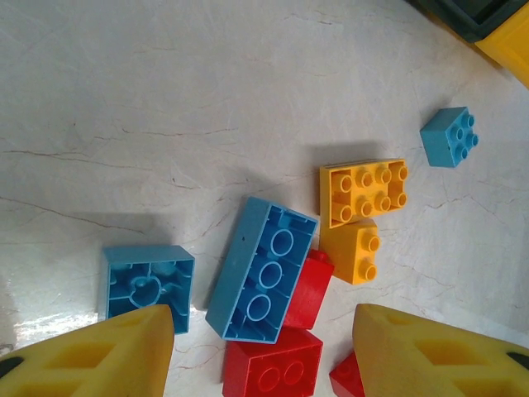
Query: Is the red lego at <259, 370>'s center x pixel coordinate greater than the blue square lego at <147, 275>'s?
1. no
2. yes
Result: 2
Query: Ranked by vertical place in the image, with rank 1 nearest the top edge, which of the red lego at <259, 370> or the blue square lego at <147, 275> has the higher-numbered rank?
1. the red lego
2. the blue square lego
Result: 1
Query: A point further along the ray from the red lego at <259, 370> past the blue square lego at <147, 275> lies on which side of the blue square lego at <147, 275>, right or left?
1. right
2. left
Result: 2
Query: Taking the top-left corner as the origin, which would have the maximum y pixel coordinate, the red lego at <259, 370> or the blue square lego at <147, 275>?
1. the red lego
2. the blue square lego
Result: 1
